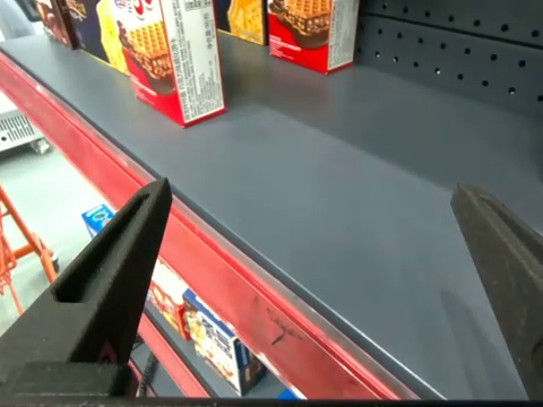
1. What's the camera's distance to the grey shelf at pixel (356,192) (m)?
The grey shelf at pixel (356,192) sits about 0.269 m away.
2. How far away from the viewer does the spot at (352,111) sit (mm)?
The spot at (352,111) sits about 358 mm away.
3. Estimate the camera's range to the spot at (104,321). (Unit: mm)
About 79 mm from the camera.
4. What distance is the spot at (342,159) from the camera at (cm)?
It's 29.8 cm away.
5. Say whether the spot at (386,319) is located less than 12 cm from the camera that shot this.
nope
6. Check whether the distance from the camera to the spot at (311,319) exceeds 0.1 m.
yep
